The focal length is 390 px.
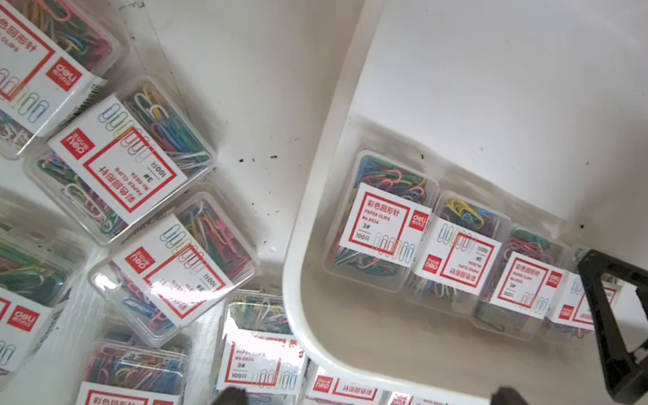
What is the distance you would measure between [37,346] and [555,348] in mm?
326

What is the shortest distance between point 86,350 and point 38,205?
79 mm

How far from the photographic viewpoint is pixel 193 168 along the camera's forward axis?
201 mm

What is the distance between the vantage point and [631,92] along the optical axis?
246mm

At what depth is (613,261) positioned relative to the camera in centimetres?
22.2

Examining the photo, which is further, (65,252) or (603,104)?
(603,104)

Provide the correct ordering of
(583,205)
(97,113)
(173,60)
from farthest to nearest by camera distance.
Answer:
(583,205) → (173,60) → (97,113)

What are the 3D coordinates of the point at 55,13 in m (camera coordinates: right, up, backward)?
(-0.116, 0.078, -0.183)

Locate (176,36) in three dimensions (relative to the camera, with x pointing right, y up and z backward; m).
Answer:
(-0.074, 0.080, -0.207)

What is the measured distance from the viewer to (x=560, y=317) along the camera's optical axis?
25.3 centimetres

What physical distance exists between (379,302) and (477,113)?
5.05 inches

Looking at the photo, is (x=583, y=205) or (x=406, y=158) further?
(x=583, y=205)

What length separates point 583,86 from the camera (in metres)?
0.240

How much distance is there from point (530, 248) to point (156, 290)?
0.729ft

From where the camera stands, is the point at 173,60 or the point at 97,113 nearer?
the point at 97,113

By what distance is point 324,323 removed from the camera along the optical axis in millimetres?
196

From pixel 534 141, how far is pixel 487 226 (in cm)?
6.8

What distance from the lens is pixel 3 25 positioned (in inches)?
6.93

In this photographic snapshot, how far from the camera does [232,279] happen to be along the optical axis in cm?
21.5

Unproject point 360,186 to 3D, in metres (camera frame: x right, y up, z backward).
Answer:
(0.021, 0.009, -0.211)

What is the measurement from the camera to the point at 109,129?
18.9cm

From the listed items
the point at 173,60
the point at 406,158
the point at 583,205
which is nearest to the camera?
the point at 173,60

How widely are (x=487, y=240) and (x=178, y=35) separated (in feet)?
0.672
